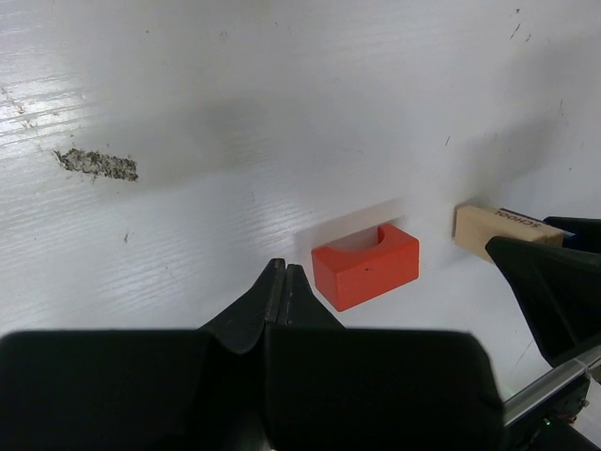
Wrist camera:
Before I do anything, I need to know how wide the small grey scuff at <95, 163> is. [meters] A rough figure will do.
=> To fit around the small grey scuff at <95, 163>, the fingers should spread 0.01 m.
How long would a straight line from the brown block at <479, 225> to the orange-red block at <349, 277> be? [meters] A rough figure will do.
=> A string stretched from the brown block at <479, 225> to the orange-red block at <349, 277> would measure 0.11 m.
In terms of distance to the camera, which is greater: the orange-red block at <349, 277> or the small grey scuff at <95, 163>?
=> Seen from the camera, of the orange-red block at <349, 277> and the small grey scuff at <95, 163> the further one is the orange-red block.
